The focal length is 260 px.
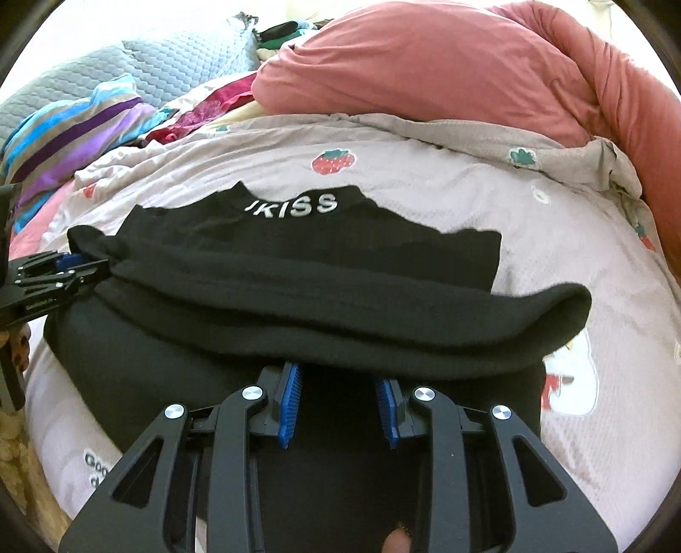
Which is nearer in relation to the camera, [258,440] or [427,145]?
[258,440]

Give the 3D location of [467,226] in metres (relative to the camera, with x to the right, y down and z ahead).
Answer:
(0.117, -0.048, 0.214)

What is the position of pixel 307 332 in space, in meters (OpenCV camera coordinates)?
(-0.014, 0.024, 0.117)

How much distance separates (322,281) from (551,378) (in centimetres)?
16.0

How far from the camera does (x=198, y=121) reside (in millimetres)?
601

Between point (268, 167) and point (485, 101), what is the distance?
32.7cm

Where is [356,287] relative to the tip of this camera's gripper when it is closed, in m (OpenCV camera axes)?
(0.008, -0.032, 0.005)

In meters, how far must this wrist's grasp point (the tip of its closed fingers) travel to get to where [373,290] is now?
0.04

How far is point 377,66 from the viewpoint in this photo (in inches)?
11.75

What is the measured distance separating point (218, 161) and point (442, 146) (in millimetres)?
348

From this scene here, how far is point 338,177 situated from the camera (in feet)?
0.95

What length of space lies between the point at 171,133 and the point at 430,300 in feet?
2.64

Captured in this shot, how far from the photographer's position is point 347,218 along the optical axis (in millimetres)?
221

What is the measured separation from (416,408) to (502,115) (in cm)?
39.1

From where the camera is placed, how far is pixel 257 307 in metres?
0.13

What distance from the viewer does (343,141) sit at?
0.36m

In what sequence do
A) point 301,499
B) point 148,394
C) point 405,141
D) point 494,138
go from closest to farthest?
point 301,499, point 148,394, point 494,138, point 405,141

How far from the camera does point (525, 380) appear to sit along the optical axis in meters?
0.10

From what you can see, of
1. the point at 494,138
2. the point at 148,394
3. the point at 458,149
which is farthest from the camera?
the point at 458,149

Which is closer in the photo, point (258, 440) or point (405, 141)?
point (258, 440)

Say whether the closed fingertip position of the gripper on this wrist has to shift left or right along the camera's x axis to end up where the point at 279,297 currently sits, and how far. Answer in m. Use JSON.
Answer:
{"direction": "left", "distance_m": 0.031}

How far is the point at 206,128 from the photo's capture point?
1.871 feet

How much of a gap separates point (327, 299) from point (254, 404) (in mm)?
65

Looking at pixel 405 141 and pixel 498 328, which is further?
pixel 405 141

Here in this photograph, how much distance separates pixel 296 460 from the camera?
0.344ft

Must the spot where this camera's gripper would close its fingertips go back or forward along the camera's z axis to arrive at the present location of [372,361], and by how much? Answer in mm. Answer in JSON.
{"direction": "back", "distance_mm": 27}

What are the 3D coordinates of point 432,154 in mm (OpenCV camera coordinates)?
(127, -169, 307)
